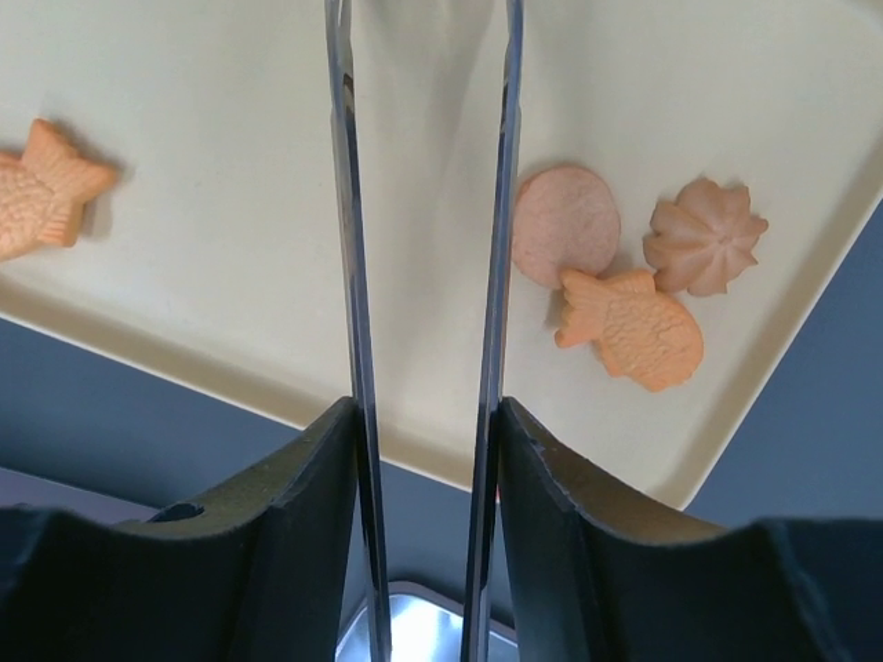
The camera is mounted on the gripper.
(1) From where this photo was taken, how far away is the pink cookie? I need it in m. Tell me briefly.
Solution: Measured from the camera, the pink cookie is 0.200m away.
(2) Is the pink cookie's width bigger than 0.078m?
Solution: no
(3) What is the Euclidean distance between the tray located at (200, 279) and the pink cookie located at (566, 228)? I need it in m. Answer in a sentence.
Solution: A string stretched from the tray located at (200, 279) to the pink cookie located at (566, 228) would measure 0.139m.
